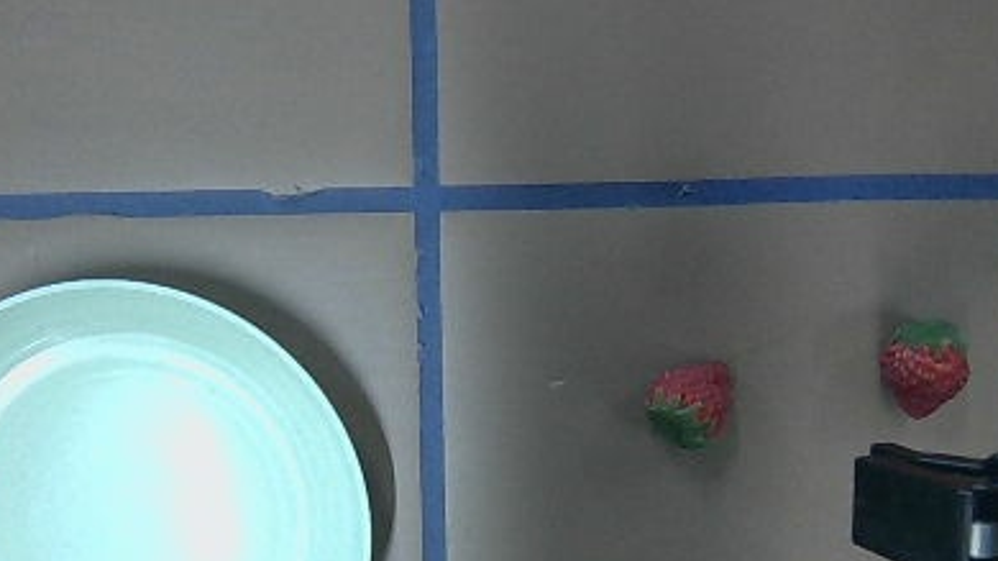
<question>With the gripper fingers opening to 59 mm, is the strawberry at (925, 367) too wide to fit between them?
A: No
B: Yes</question>
<answer>A</answer>
<question>Which way across the photo must the plate at (116, 482) be dragged so that it reaches the strawberry at (925, 367)? Pick right or left.
A: right
B: left</question>
<answer>A</answer>
<question>From what you can see on screen, is the plate at (116, 482) up or down from the strawberry at (925, 367)?
A: down
B: up</question>
<answer>A</answer>
